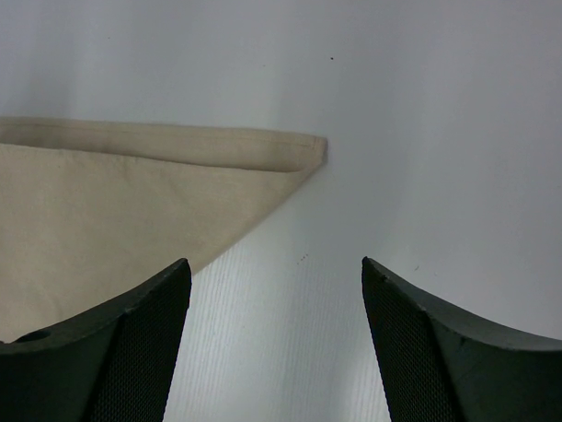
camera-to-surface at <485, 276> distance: 32.3 cm
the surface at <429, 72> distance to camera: 34.3 cm
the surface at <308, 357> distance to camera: 35.1 cm
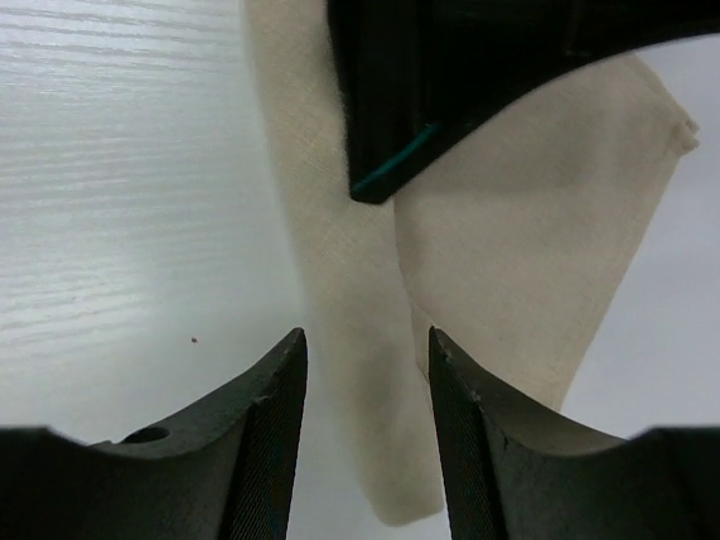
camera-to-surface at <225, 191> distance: 18.4 cm
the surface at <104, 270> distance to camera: 17.4 cm
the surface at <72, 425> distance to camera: 17.8 cm
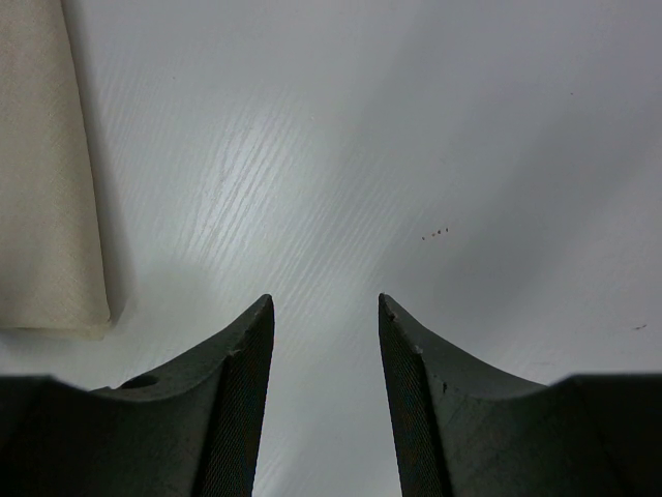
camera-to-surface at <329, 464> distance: 23.8 cm
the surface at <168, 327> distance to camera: 24.3 cm
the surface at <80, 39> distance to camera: 21.9 cm
